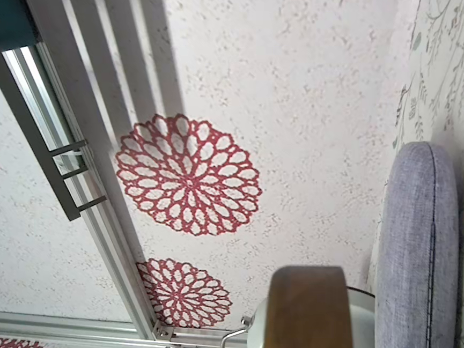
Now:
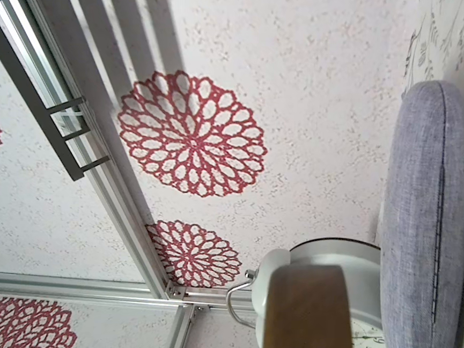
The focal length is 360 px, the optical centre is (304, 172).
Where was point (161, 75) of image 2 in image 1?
[161, 117]
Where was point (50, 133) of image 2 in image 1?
[50, 173]
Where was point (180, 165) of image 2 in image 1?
[175, 204]
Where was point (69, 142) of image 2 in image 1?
[67, 181]
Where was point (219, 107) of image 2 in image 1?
[216, 149]
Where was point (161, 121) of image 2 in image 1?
[159, 161]
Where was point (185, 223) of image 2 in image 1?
[176, 262]
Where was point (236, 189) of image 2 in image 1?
[230, 228]
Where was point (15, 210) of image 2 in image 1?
[3, 246]
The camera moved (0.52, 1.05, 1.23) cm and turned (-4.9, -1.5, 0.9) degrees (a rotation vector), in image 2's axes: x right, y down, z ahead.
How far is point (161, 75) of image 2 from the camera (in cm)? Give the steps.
In image 1: (161, 117)
Lens distortion: small, but non-square pixels can throw off triangulation
Depth ≈ 44.6 cm
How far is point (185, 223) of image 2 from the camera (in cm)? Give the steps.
In image 1: (176, 262)
Lens distortion: small, but non-square pixels can throw off triangulation
Depth ≈ 63.2 cm
